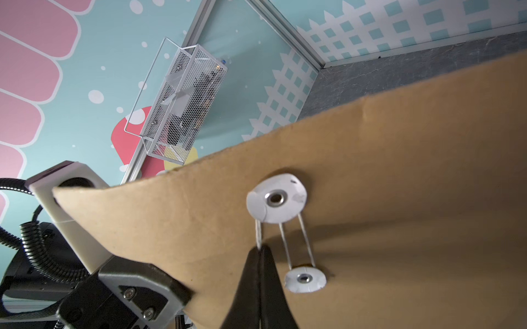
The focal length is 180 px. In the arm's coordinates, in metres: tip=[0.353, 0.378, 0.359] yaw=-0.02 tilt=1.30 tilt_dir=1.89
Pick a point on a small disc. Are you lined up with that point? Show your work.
Small disc: at (305, 278)
Going straight down, the gripper lands at: (280, 268)
Offset right in the image ≈ 0.007 m
Offset up in the image ≈ -0.004 m
Image right, in the arm's axes = (cos(yaw), sin(yaw)) = (cos(-0.02), sin(-0.02)) = (1.000, -0.020)
Image up, in the arm's axes = (-sin(yaw), cos(yaw)) = (0.020, 1.000)
Move = offset right × image right + offset up × image up = 0.007 × (1.000, -0.020) + (-0.004) × (0.020, 1.000) = (0.007, -0.004) m
New position = tip + move = (0.353, 0.378) + (0.007, -0.004) = (0.360, 0.374) m
Distance to move = √(0.007² + (-0.004)²) = 0.008 m
Lined up (within 0.02 m)? 0.008 < 0.02, so yes
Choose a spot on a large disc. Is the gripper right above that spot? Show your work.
Large disc: at (276, 198)
Going straight down, the gripper lands at: (280, 268)
Offset right in the image ≈ 0.033 m (as if seen from straight overhead; perspective puts the point's pixel left of the landing spot)
Offset up in the image ≈ 0.016 m
Image right, in the arm's axes = (cos(yaw), sin(yaw)) = (cos(-0.02), sin(-0.02)) = (1.000, -0.020)
Image up, in the arm's axes = (-sin(yaw), cos(yaw)) = (0.020, 1.000)
Move = offset right × image right + offset up × image up = 0.033 × (1.000, -0.020) + 0.016 × (0.020, 1.000) = (0.033, 0.015) m
New position = tip + move = (0.353, 0.378) + (0.033, 0.015) = (0.386, 0.393) m
Distance to move = √(0.033² + 0.015²) = 0.036 m
Lined up (within 0.02 m)? 0.036 ≥ 0.02, so no
